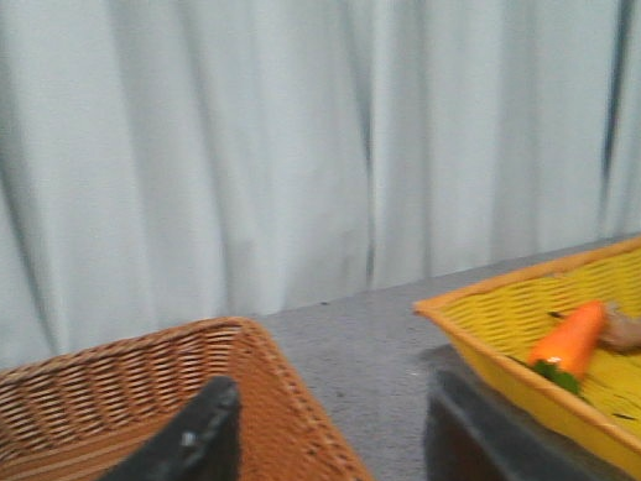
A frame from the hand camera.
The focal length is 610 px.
Operator: Robot self-check: advance 700 mm in gripper direction; still short of the brown wicker basket at (27,433)?
1. No 2. Yes
Robot: 1
Operator: Lateral shift needed to align the end effector with the brown wicker basket at (27,433)?
1. right: 218 mm 2. left: 218 mm
Robot: 2
